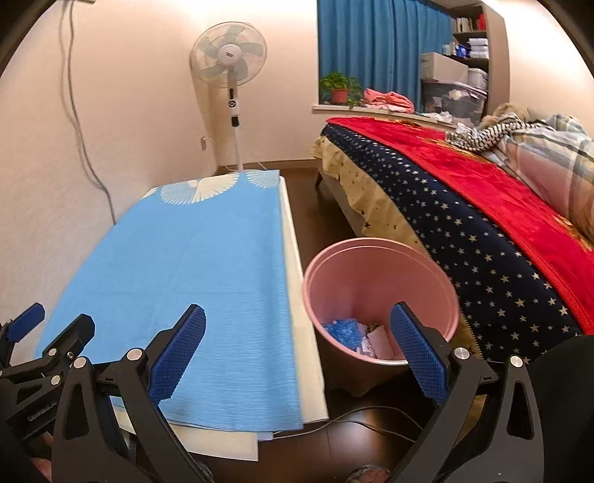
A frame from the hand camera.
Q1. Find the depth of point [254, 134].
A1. About 1.495 m.

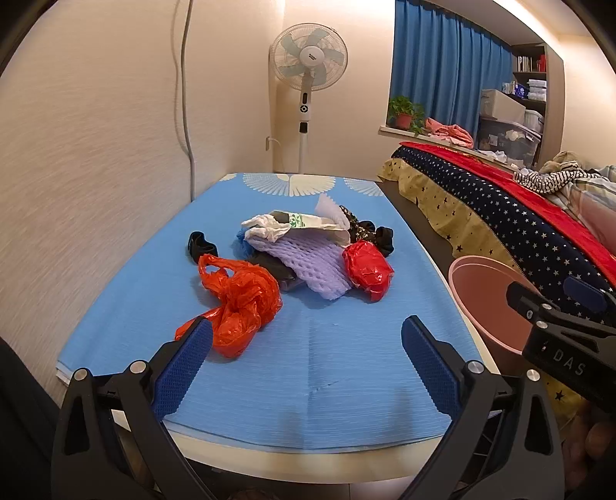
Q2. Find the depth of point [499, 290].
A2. About 0.375 m.

